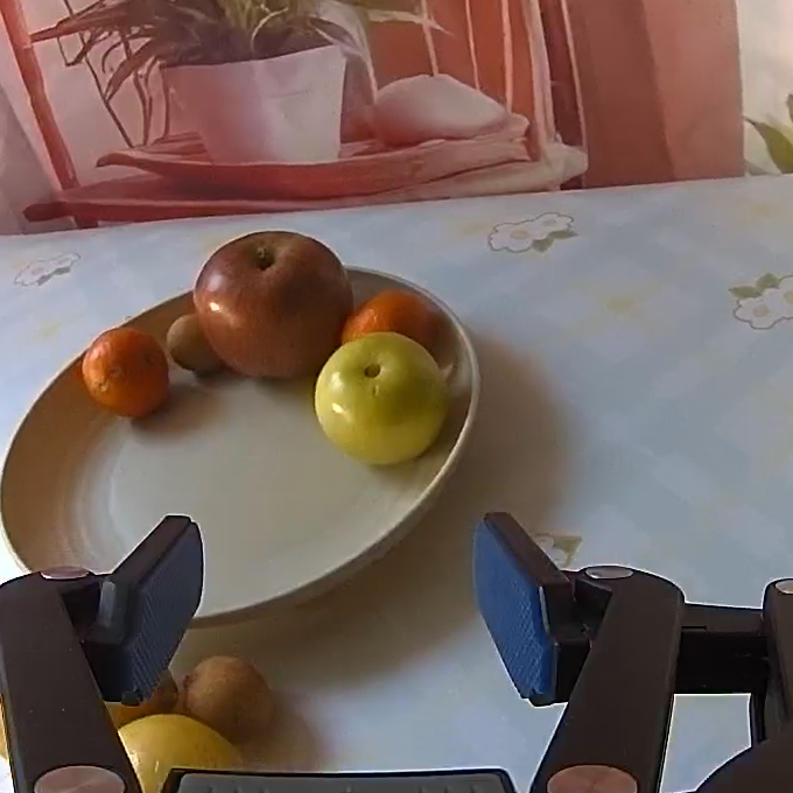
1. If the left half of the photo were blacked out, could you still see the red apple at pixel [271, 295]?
no
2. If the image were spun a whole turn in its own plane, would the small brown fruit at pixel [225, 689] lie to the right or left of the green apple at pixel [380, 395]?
left
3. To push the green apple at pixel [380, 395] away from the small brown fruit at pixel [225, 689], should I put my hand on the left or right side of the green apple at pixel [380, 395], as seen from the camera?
left
